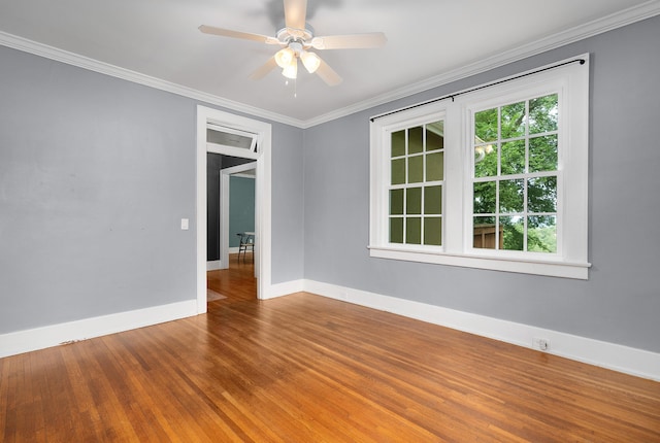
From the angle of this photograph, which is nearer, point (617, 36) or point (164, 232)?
point (617, 36)

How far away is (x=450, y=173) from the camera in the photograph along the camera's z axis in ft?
11.5

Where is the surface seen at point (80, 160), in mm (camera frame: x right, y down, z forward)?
(-2548, -628, 3168)

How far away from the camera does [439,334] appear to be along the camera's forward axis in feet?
10.7

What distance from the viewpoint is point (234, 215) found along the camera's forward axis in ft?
32.4

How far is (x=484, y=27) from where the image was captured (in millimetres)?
2645

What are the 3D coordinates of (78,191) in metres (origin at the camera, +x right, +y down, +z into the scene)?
(-2.56, -0.31, 3.16)

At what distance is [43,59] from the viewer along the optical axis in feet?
9.71

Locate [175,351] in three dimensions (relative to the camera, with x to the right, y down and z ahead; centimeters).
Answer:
(-142, 120, 286)

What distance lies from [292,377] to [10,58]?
12.4 feet

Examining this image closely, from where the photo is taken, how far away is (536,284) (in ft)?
9.51

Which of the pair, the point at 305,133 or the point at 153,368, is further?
the point at 305,133

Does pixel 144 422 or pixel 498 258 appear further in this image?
pixel 498 258

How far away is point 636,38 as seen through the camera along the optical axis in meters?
2.45

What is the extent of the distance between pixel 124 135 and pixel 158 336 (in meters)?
2.22

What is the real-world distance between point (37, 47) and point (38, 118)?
65 centimetres

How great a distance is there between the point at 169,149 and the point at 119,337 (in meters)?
2.16

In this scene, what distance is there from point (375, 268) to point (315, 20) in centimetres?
295

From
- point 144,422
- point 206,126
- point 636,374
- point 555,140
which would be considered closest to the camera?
point 144,422

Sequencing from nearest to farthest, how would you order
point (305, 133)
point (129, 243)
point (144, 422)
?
point (144, 422)
point (129, 243)
point (305, 133)

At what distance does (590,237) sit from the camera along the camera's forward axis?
2637mm

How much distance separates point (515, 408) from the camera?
6.55 feet

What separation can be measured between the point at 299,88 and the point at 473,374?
138 inches
